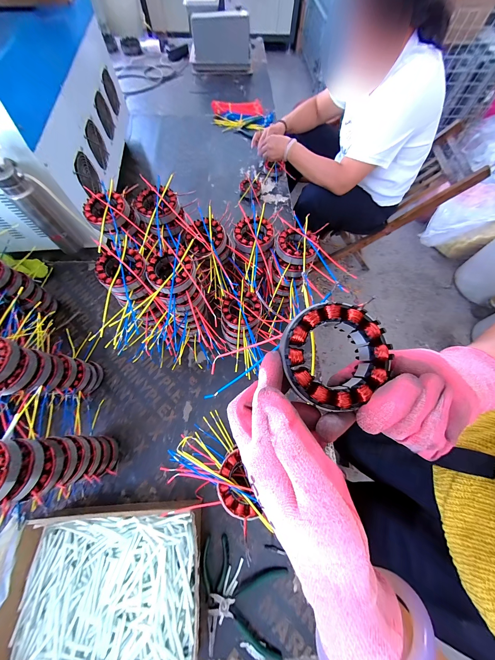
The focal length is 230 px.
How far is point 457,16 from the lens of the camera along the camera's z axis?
0.977 m

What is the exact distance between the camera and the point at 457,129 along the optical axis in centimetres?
96.8

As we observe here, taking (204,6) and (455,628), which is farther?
(204,6)

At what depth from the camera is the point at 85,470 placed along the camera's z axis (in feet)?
1.422

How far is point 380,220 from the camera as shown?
104.9 centimetres

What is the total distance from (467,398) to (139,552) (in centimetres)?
55.9

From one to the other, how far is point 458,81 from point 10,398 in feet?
7.246

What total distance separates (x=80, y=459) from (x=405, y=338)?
4.742 ft

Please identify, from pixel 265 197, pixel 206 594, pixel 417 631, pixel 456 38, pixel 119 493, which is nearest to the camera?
pixel 417 631

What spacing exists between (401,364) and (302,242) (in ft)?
1.250

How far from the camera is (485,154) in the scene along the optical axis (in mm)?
1393

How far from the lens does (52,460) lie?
0.367 m

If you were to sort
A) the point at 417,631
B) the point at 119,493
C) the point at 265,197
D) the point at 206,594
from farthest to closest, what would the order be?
the point at 265,197, the point at 119,493, the point at 206,594, the point at 417,631

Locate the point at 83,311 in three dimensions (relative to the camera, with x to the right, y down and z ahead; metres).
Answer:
(-0.500, -0.057, 0.690)

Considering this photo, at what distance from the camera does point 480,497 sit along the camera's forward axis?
292 millimetres

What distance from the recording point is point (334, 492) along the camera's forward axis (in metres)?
0.122

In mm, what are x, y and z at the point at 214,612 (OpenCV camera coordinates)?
(-61, 520, 417)

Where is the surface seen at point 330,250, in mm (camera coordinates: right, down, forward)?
(548, -527, 1497)

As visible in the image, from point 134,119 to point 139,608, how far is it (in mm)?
1701

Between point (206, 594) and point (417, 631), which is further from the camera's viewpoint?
point (206, 594)

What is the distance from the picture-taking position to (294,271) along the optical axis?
48.7 centimetres

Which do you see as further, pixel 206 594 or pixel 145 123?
pixel 145 123

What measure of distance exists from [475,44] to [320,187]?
122.3 cm
